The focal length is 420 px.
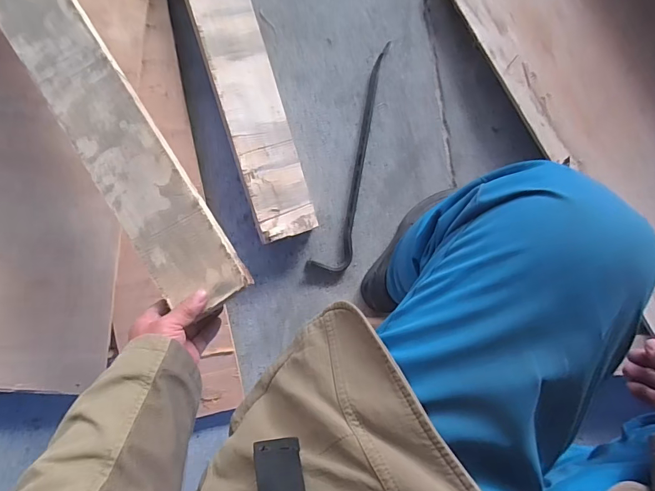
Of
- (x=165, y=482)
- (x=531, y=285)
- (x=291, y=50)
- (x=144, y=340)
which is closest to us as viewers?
(x=531, y=285)

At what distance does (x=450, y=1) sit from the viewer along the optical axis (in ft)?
2.53

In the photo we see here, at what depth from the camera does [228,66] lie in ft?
2.24

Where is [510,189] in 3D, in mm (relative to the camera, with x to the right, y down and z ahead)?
(137, -42, 314)

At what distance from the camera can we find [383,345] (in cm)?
30.7

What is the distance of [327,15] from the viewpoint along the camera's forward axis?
0.76 m

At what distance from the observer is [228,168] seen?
2.437ft

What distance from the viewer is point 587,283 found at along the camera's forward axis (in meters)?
0.27

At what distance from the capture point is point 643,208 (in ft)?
2.48

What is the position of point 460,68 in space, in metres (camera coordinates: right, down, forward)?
(0.252, -0.335, 0.791)

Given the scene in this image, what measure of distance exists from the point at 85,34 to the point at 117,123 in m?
0.14

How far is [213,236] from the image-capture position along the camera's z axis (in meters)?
0.51

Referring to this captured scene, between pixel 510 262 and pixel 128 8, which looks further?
pixel 128 8

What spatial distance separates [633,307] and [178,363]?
0.40 m

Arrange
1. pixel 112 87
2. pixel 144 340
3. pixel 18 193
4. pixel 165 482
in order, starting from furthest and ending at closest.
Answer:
1. pixel 18 193
2. pixel 112 87
3. pixel 144 340
4. pixel 165 482

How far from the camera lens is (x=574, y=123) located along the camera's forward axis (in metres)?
0.76

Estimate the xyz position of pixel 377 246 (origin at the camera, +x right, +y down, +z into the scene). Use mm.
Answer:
(93, 2, 778)

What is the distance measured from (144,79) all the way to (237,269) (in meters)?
0.41

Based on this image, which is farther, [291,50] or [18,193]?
[291,50]

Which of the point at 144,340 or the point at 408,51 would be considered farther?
the point at 408,51

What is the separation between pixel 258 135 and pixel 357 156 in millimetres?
181

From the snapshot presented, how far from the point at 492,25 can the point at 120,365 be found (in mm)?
798

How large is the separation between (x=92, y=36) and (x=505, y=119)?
686 millimetres
